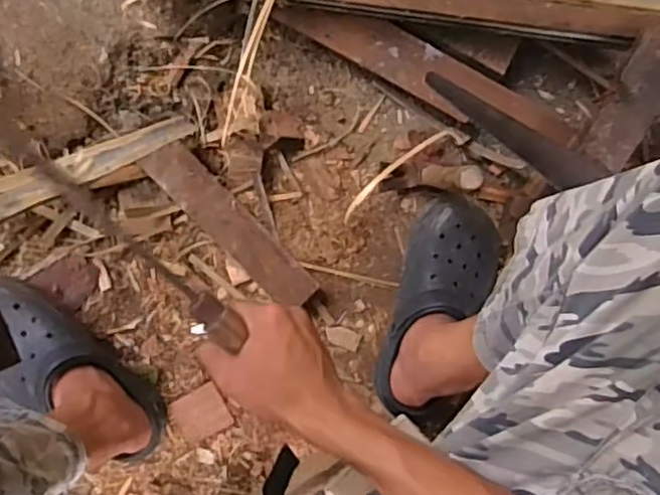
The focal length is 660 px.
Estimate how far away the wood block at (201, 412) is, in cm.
82.6
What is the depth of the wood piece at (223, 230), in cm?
81.2
